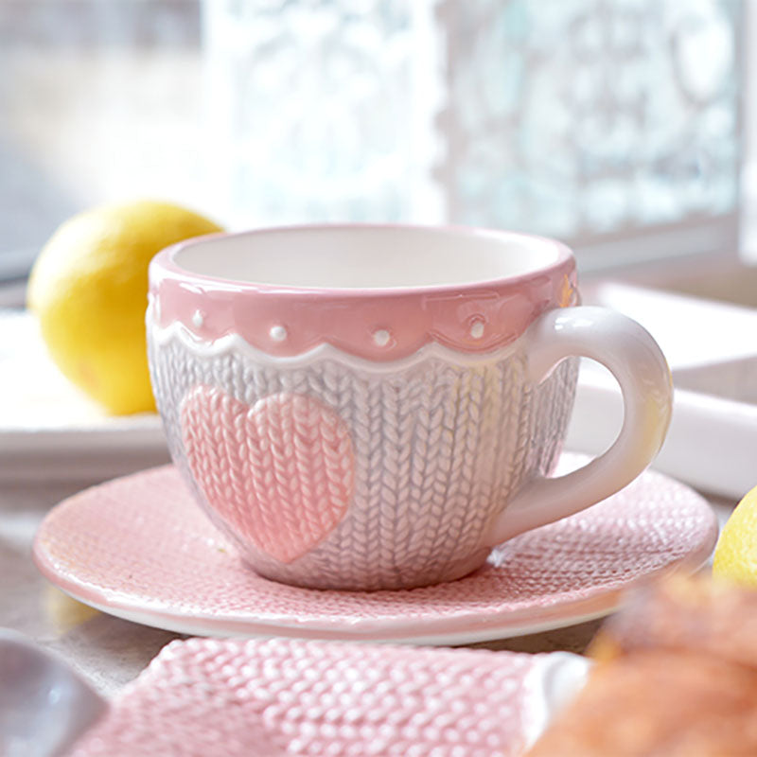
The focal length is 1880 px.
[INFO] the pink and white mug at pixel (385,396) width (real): 8.2 centimetres.
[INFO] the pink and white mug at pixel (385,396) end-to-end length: 11.8 centimetres.
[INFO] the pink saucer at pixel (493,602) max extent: 15.8 centimetres.
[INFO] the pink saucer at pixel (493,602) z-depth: 42.6 centimetres.
